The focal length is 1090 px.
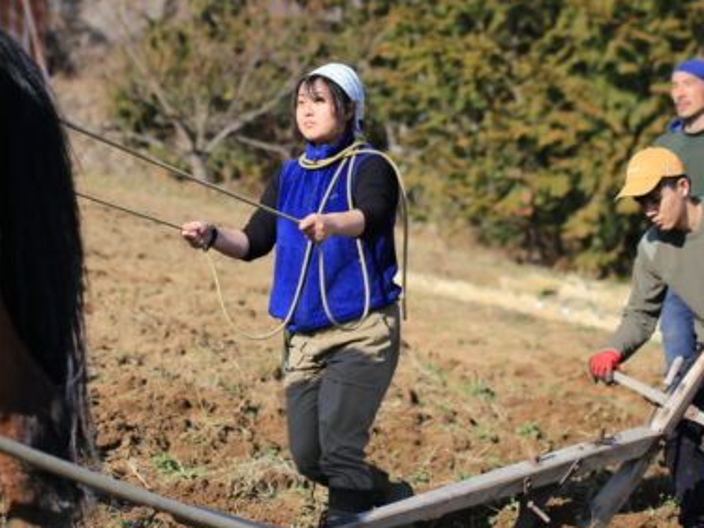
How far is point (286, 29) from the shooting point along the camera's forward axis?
17546 millimetres

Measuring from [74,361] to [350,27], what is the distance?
1545 centimetres

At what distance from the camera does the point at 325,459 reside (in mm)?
3414

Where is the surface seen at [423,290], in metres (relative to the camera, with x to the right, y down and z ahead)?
(0.74, 0.27, 11.31)

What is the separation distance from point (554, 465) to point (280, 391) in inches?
97.5

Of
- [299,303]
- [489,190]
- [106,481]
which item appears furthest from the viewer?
[489,190]

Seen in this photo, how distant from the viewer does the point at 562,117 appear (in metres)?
12.4

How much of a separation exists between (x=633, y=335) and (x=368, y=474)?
1.46 metres

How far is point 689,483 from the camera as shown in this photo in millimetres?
4401

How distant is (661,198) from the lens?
13.6 feet

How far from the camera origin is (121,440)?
4845 mm

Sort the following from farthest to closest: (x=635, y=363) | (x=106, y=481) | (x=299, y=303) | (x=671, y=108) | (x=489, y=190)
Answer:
(x=489, y=190) → (x=671, y=108) → (x=635, y=363) → (x=299, y=303) → (x=106, y=481)

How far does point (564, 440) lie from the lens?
5.88 m

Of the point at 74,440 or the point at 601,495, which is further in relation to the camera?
the point at 601,495

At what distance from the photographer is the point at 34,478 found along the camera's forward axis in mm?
2883

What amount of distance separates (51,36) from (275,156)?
8565 mm

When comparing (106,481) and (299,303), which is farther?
(299,303)

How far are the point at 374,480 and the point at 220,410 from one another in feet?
5.70

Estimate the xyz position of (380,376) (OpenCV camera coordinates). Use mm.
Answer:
(87, 349, 3387)

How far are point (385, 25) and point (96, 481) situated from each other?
49.5 ft

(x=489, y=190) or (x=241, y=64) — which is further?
(x=241, y=64)

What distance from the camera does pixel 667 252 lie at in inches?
172

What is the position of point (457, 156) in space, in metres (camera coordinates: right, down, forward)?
(1.41, -1.44, 14.60)
